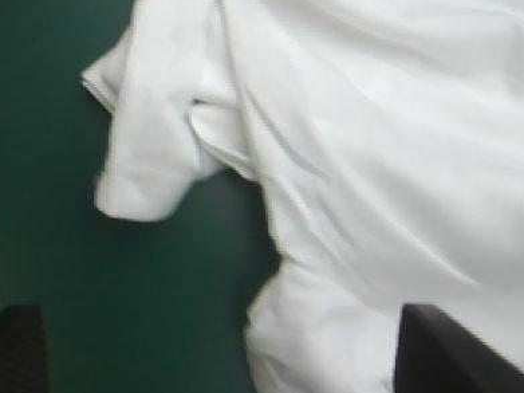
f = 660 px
The approach depth from the fingertips to the T-shirt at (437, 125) is about 8 inches.
I need to move sideways to line up with the T-shirt, and the move is 4 inches to the right.
